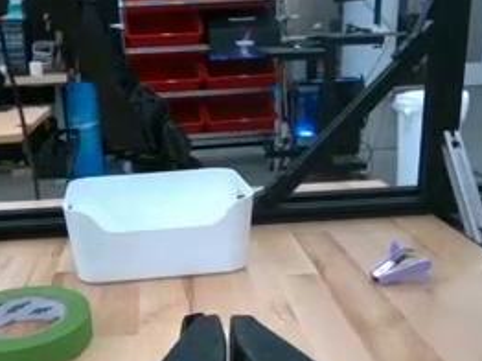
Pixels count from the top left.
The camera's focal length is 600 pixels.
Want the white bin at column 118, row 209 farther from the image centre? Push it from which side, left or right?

right

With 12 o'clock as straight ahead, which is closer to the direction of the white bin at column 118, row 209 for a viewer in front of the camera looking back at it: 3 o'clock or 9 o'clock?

3 o'clock

